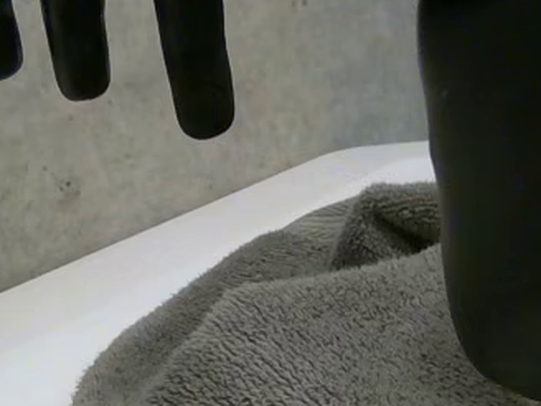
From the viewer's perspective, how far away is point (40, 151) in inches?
24.84

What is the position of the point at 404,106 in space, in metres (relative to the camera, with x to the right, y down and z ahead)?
(0.216, -0.156, 1.116)

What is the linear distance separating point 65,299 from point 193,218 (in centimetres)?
22.5

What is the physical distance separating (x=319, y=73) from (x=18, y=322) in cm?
59.7

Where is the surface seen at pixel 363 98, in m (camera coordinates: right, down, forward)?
(0.138, -0.158, 1.031)

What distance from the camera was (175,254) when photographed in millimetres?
593

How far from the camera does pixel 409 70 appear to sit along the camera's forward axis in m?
1.12

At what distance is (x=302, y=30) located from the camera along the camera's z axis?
926 millimetres

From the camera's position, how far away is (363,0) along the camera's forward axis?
1.03 meters

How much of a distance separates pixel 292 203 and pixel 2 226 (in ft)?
1.01

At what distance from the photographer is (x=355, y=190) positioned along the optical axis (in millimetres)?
729

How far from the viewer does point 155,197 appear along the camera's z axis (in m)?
0.74

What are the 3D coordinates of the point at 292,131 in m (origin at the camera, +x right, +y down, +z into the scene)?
(0.028, -0.097, 0.909)

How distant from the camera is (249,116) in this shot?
2.788ft

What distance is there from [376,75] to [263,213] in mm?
448

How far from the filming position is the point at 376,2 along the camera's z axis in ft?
3.46

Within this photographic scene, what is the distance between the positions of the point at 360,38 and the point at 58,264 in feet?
1.97
